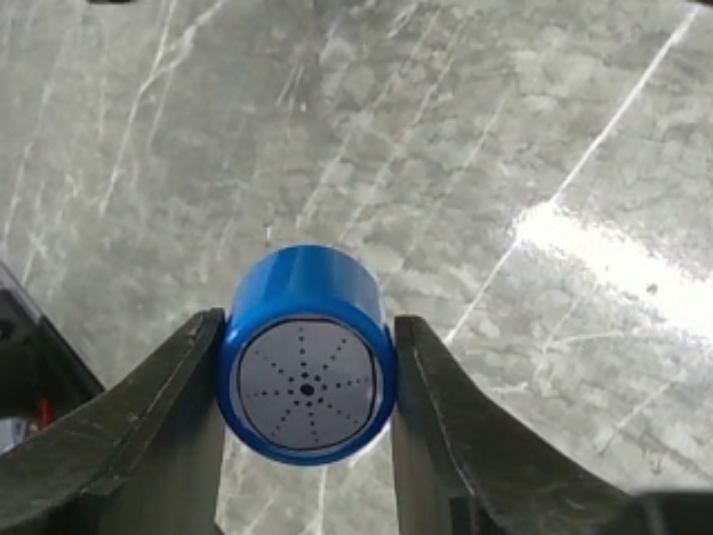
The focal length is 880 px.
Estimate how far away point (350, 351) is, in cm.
12.5
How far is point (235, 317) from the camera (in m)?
0.130
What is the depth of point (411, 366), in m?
0.121
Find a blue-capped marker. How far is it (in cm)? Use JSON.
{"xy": [301, 286], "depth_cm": 13.1}
